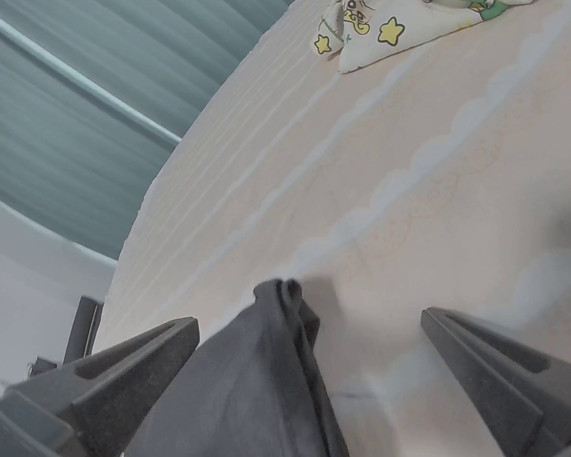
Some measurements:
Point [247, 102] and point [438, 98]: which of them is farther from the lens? Point [247, 102] is further.
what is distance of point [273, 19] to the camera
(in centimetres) Roughly 104.9 cm from the viewpoint.
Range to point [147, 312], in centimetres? It's roughly 35.9 cm from the lens.
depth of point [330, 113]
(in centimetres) 18.8 cm.
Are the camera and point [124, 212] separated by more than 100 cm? yes
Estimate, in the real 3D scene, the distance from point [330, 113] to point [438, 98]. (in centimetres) I'd say 9.5 cm.
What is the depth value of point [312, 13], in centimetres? It's 41.8 cm away.
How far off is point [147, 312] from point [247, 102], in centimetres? Straight line: 41.1 cm.
